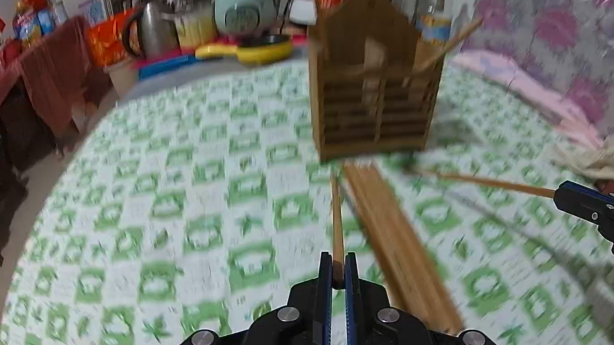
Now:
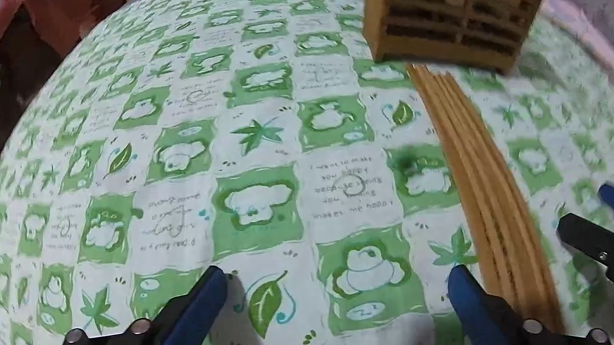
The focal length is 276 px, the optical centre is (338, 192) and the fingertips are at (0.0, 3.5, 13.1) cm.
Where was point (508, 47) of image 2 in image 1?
[419, 131]
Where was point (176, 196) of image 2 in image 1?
[204, 260]
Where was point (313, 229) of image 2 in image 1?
[285, 273]
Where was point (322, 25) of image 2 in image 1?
[284, 136]
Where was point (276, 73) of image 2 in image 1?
[256, 180]
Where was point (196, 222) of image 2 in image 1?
[219, 274]
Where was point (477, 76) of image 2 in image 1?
[396, 158]
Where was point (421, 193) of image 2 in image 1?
[347, 247]
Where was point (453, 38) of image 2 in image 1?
[373, 138]
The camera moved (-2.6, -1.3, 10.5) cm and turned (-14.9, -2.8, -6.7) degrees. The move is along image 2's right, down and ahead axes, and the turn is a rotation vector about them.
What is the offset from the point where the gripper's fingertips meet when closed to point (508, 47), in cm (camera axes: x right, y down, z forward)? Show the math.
Match in image 1: (419, 131)
Lens distortion: too large to triangulate
Depth ≈ 19.1 cm
Right of the camera ≈ 15.5 cm
Down from the camera ≈ -13.2 cm
From the fingertips = (right, down, depth) - fingertips = (15.5, -13.2, 19.1) - (0.0, 3.5, 13.1) = (15.5, -16.7, 6.0) cm
Would closing now pinch that exact spot? no
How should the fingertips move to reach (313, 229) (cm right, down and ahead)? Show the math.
Match in image 1: (285, 273)
Lens distortion: too large to triangulate
Depth ≈ 12.6 cm
Right of the camera = (x - centre x) × depth / focal length = (313 - 338) × 12.6 / 276 = -1.1 cm
Down from the camera = (y - centre y) × depth / focal length = (229 - 192) × 12.6 / 276 = 1.7 cm
From the fingertips = (right, down, depth) - fingertips = (-1.1, 1.7, 12.6) - (0.0, 3.5, 13.1) = (-1.1, -1.8, -0.5) cm
Would closing now pinch that exact spot? maybe
